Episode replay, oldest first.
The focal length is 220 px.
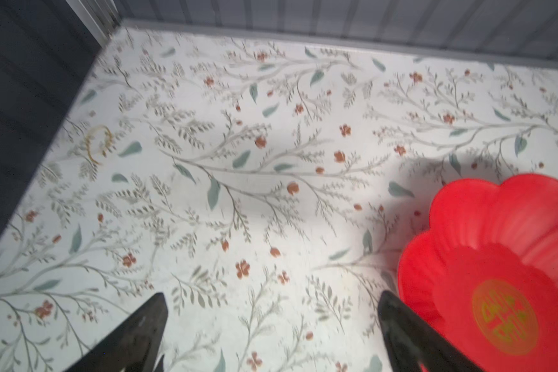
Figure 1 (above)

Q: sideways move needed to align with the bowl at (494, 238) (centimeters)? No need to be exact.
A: 25 centimetres right.
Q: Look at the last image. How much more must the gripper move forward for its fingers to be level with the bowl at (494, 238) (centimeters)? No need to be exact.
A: 12 centimetres.
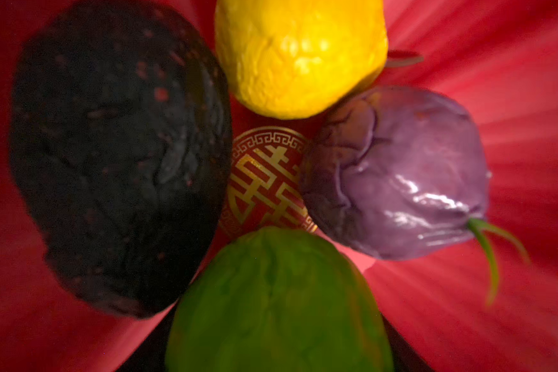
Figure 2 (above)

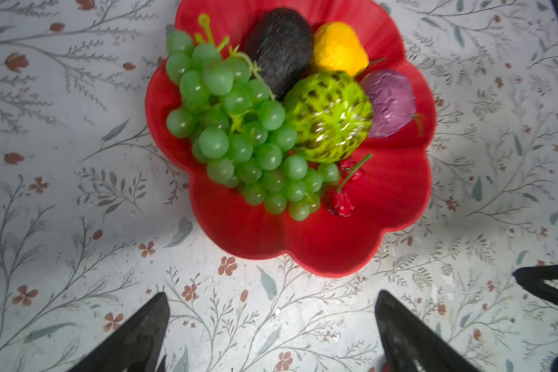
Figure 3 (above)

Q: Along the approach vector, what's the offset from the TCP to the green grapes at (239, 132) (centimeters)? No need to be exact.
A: 9 centimetres.
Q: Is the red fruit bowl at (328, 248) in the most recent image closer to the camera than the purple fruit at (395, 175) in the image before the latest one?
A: Nope.
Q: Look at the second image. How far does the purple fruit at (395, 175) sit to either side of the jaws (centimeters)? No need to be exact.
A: 3 centimetres right.
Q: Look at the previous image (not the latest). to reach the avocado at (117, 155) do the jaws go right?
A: Nope.
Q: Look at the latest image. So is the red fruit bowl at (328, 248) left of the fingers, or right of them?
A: Right.
